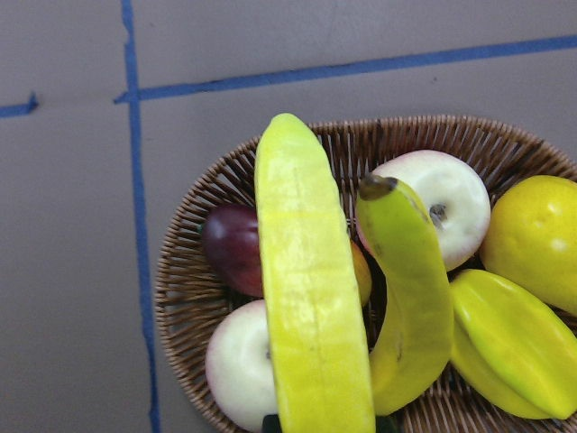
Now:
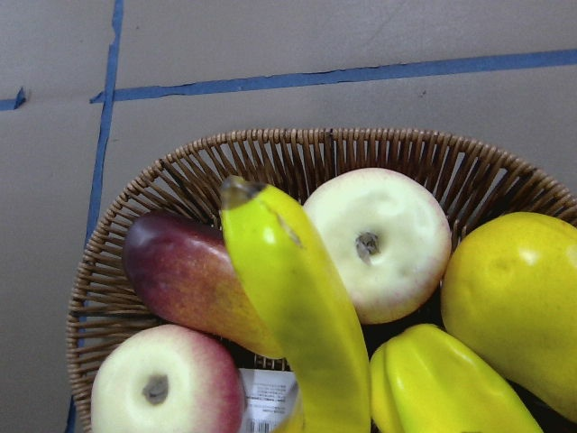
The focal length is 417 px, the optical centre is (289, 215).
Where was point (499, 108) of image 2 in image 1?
[496, 90]
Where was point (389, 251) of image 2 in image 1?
[455, 216]
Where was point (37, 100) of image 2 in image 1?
[53, 104]
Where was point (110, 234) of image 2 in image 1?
[182, 230]
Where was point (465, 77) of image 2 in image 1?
[467, 64]
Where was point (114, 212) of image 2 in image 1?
[184, 208]
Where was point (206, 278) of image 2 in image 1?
hidden
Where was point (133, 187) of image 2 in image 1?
[201, 183]
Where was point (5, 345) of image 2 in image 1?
[68, 346]
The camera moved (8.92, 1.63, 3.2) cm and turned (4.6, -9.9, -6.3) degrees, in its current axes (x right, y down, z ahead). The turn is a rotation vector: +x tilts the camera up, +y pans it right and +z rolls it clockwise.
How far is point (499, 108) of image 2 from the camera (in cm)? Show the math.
Match in image 1: (496, 90)
Lens distortion: small
Corrected for the turn = (496, 90) rotated by (-4.6, 9.9, 6.3) degrees = (602, 143)
Shift in x = 602 - 499 = 103 px
Pixels from centre = 602 - 289 = 313 px
Depth = (focal length × move right - pixels from centre × move ahead) / shift = (417 × 8.92 - 313 × 3.2) / 103 = (3719.64 - 1001.6) / 103 = 2718.04 / 103 = 26.4 cm
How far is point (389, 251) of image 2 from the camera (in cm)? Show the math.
Match in image 1: (455, 216)
Lens distortion: small
Corrected for the turn = (455, 216) rotated by (-4.6, 9.9, 6.3) degrees = (544, 275)
Shift in x = 544 - 389 = 155 px
Pixels from centre = 544 - 289 = 255 px
Depth = (focal length × move right - pixels from centre × move ahead) / shift = (417 × 8.92 - 255 × 3.2) / 155 = (3719.64 - 816) / 155 = 2903.64 / 155 = 18.7 cm
